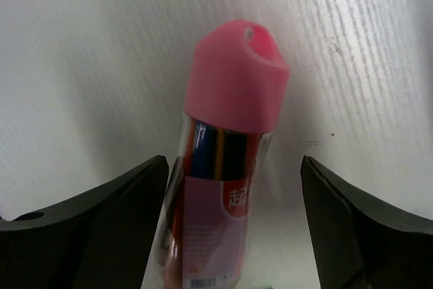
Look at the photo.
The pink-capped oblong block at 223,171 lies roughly 29 millimeters from the fingertips.
